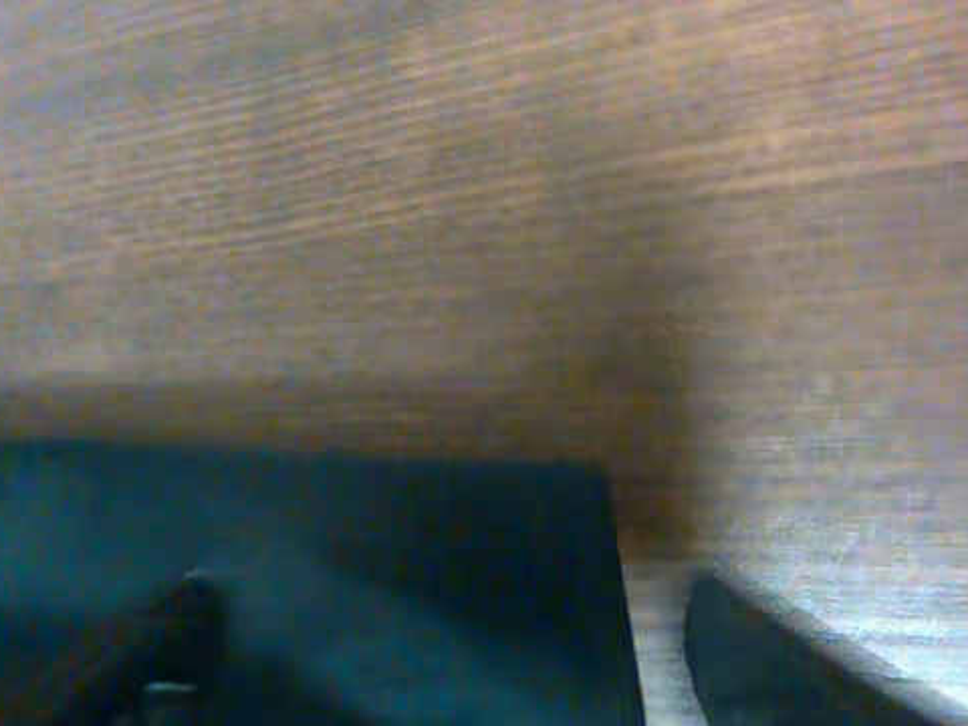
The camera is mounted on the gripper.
[request] Figure out the distance from the fingertips to the dark garment at pixel <418, 575>. Answer in inches.
[reply] 1.1 inches.
